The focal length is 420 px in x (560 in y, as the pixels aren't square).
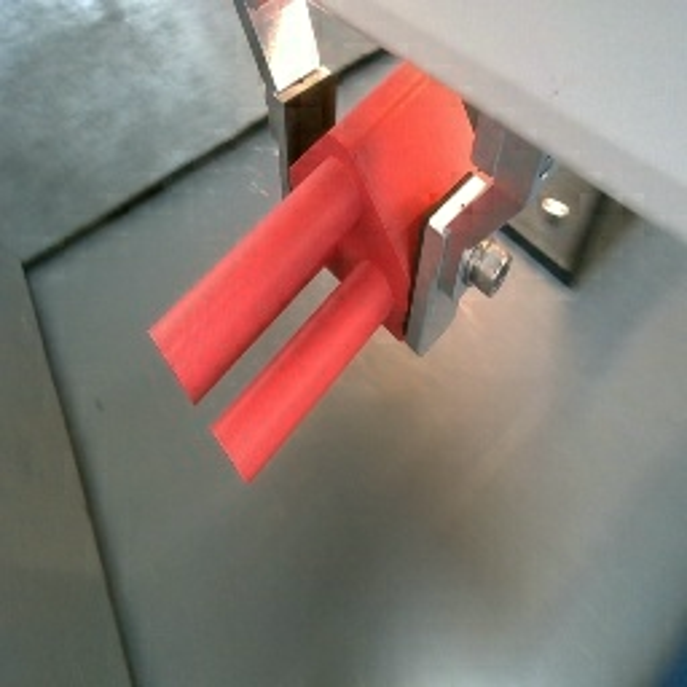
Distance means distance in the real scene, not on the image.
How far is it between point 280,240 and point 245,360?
11.8cm

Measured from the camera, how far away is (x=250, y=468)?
120 millimetres

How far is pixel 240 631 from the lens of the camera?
165 mm

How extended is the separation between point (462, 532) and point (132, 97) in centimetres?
29.2

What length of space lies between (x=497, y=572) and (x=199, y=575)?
0.123 metres

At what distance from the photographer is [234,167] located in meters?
0.310

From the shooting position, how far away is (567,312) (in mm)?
225

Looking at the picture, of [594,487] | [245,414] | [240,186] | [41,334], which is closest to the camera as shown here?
[245,414]

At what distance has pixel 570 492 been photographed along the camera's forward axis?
181mm

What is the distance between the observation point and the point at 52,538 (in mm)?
168

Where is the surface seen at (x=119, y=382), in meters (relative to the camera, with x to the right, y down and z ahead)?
(-0.117, 0.015, 0.227)

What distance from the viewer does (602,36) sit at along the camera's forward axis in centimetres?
5.5

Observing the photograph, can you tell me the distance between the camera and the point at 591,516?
0.175 m

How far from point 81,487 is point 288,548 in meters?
0.099

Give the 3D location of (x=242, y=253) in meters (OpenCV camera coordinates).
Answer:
(-0.026, -0.019, 0.117)

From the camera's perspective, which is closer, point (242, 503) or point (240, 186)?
point (242, 503)

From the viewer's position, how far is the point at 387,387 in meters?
0.212

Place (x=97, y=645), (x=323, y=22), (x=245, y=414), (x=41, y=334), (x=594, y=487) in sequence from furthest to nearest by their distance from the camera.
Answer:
(x=323, y=22), (x=41, y=334), (x=594, y=487), (x=97, y=645), (x=245, y=414)

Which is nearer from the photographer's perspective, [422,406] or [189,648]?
[189,648]

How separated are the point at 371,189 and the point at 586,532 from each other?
0.463 ft

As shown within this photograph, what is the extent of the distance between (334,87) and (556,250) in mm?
155

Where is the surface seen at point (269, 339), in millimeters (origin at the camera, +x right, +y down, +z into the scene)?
(-36, -3, 232)

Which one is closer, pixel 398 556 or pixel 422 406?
pixel 398 556
